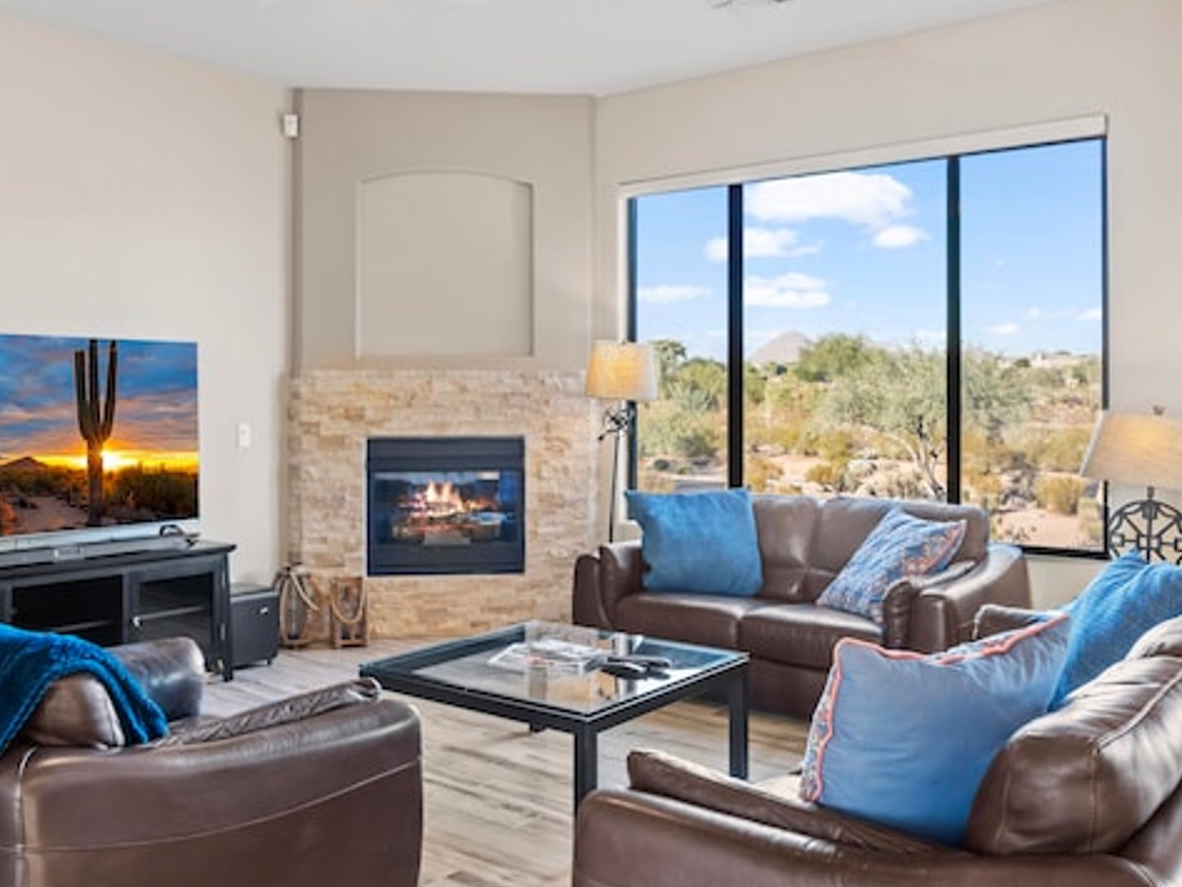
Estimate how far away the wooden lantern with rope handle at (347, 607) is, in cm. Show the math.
Endpoints: (346, 575), (349, 647)
Physical size ≈ 37.7 cm
Size in the image = √((349 − 346)² + (647 − 575)²) = 72 px
Focal length ≈ 1120 px
Distance = focal length × physical size ÷ size in the image = 1120 × 37.7 ÷ 72 = 586.4 cm
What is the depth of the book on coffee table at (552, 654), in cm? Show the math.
Endpoints: (487, 659), (600, 653)
Physical size ≈ 37.2 cm
Size in the image = √((600 − 487)² + (659 − 653)²) = 113 px
Distance = focal length × physical size ÷ size in the image = 1120 × 37.2 ÷ 113 = 368.7 cm
